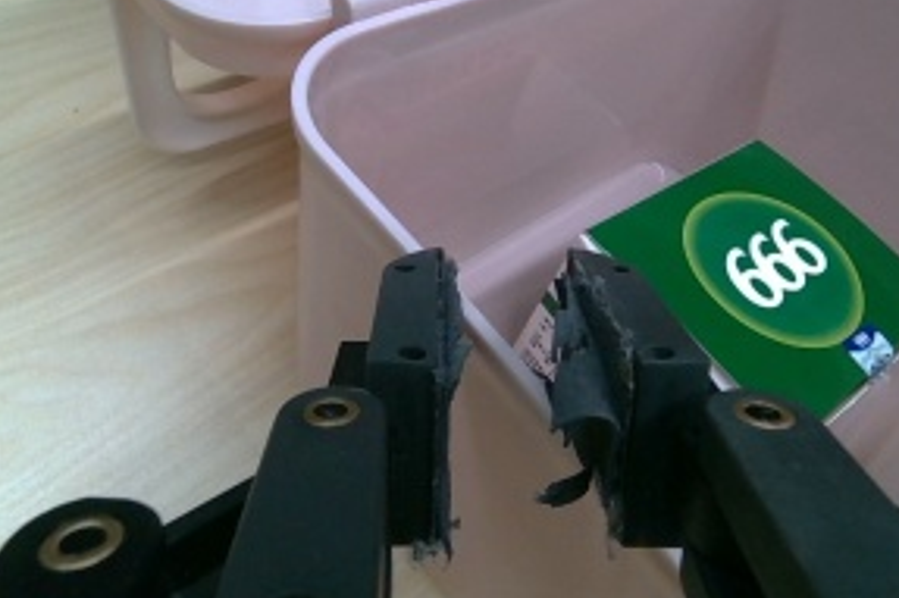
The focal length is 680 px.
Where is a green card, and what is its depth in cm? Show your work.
Pixel: (790, 292)
Opposite edges: (674, 185), (876, 373)
Span in the image = sqrt((876 - 674)^2 + (373 - 185)^2) = 276 px
Actual span ≈ 7.3 cm
Depth = focal length * actual span / span in the image = 680 * 7.3 / 276 = 18.0 cm
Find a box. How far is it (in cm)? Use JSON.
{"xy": [505, 108], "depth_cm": 20.0}
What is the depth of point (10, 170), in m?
0.25
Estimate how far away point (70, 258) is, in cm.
23.7
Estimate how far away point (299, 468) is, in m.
0.06
